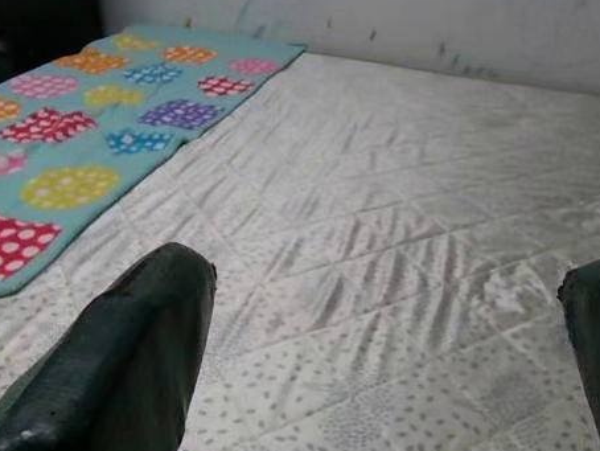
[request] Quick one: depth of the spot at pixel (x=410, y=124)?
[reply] 1.080 meters.
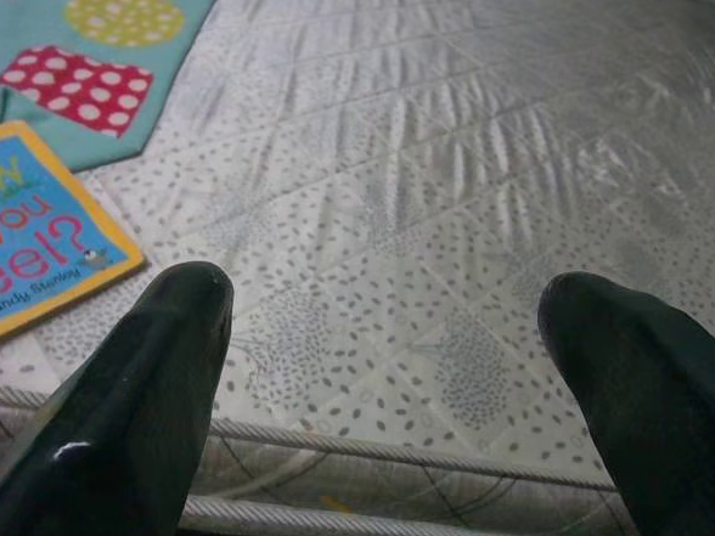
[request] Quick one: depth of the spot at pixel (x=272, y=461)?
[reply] 0.335 meters.
